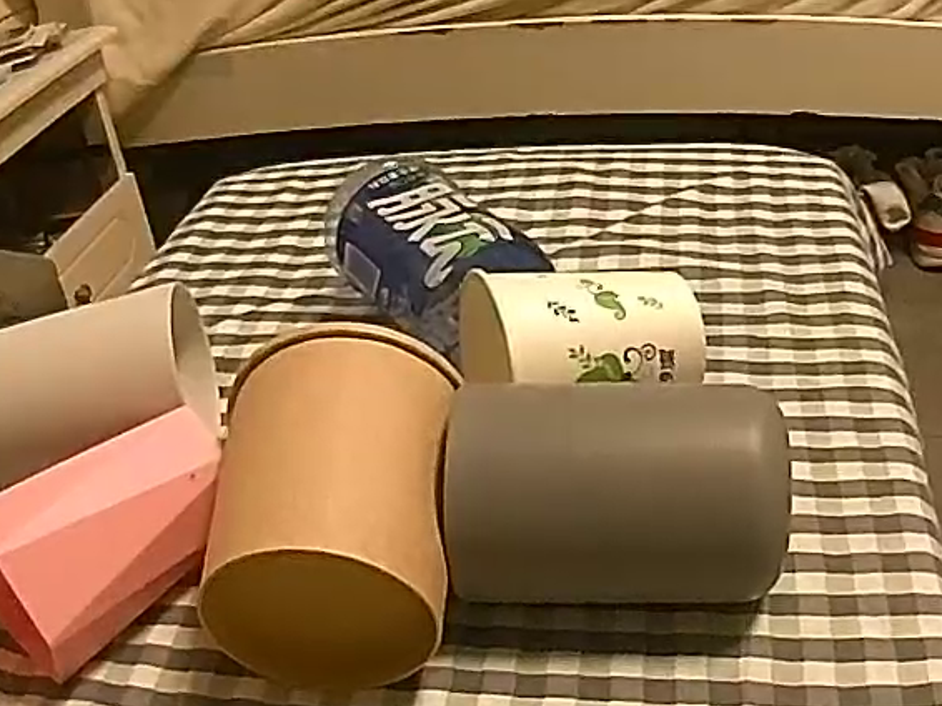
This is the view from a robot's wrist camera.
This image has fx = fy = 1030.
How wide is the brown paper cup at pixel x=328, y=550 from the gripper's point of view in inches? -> 2.6
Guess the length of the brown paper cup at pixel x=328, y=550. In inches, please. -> 4.6
